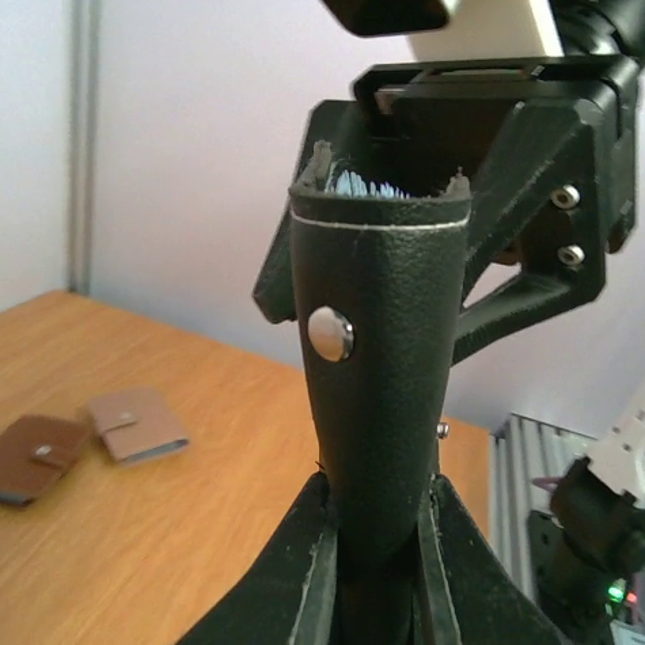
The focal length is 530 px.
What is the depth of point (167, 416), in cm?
59.7
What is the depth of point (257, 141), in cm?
73.6
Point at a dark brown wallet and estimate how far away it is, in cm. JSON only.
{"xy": [40, 447], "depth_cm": 50.9}
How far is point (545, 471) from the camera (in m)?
0.706
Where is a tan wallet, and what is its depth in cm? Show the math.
Position in the image: (139, 428)
Edge pixels: (101, 436), (173, 412)
Apparent size = sqrt((173 - 101)^2 + (436 - 412)^2) = 76 px
Real size: about 7.9 cm
Distance from the camera = focal length * real size / apparent size = 530 * 7.9 / 76 = 55.1 cm
